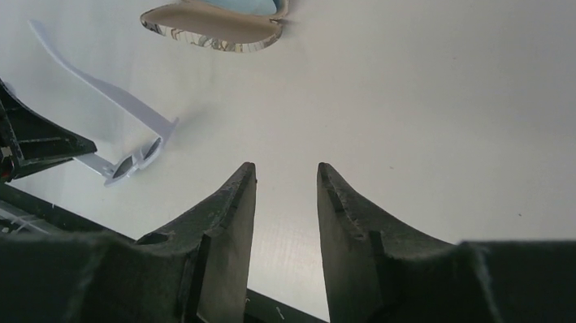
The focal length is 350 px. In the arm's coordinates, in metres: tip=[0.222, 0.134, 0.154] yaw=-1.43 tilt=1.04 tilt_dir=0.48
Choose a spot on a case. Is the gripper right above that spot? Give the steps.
Case: at (201, 24)
Spot straight below the gripper: (377, 159)
Gap right in the image ≈ -0.159 m
Gap up in the image ≈ 0.128 m
Image right, in the arm's axes = (cos(yaw), sin(yaw)) = (cos(-1.43), sin(-1.43)) = (0.140, -0.990)
Image up, in the arm's axes = (-sin(yaw), cos(yaw)) = (0.990, 0.140)
Move = gap right · image right + gap up · image up = -0.159 · (0.140, -0.990) + 0.128 · (0.990, 0.140) = (0.104, 0.175) m
Goal = tip + move = (0.222, 0.134) + (0.104, 0.175) = (0.326, 0.309) m
Distance to move = √(0.104² + 0.175²) = 0.204 m
Lined up (within 0.02 m)? 0.204 ≥ 0.02, so no
